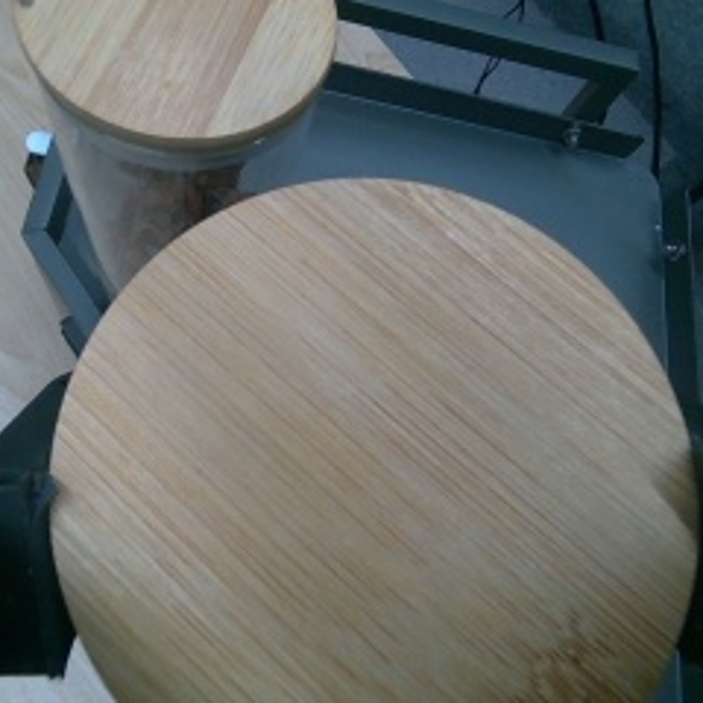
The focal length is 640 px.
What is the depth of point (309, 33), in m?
0.14
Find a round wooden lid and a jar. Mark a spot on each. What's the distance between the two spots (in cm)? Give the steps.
Round wooden lid: pixel (373, 514), depth: about 7.1 cm
Jar: pixel (180, 80), depth: about 12.8 cm
Gap in the image plane: about 7.9 cm
Depth gap = 12.8 - 7.1 = 5.7 cm
Total distance = sqrt(gap in the image plane^2 + depth gap^2) = sqrt(7.9^2 + 5.7^2) = 9.7 cm
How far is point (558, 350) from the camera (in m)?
0.07
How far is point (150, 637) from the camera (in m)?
0.07
